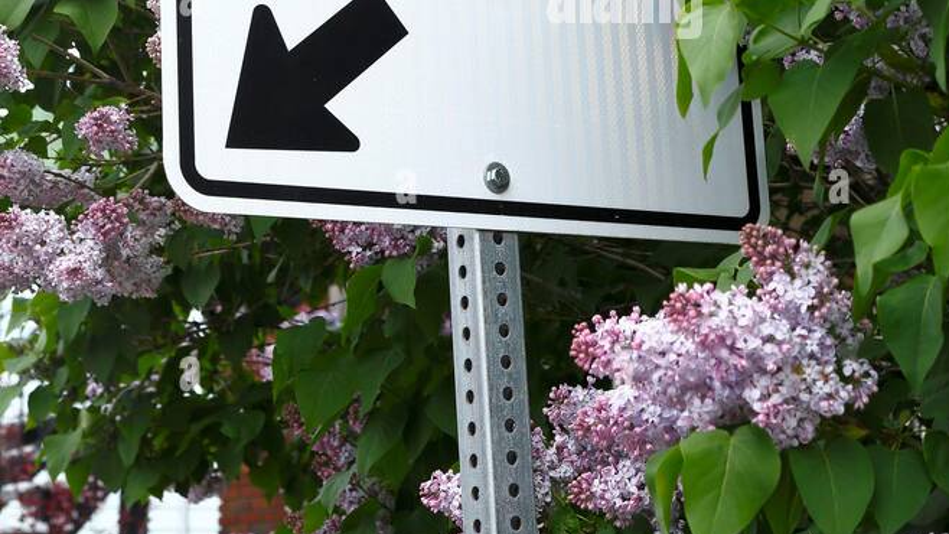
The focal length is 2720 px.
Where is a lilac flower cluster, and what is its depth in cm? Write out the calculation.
Pixel: (708, 373)
Endpoints: (551, 453), (848, 298)
Span in the image = √((848 − 551)² + (453 − 298)²) = 335 px
Physical span ≈ 28.0 cm
Distance = focal length × physical span ÷ span in the image = 2720 × 28.0 ÷ 335 = 227.3 cm
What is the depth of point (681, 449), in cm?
221.1
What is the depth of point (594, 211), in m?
2.418
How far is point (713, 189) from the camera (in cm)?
255.8
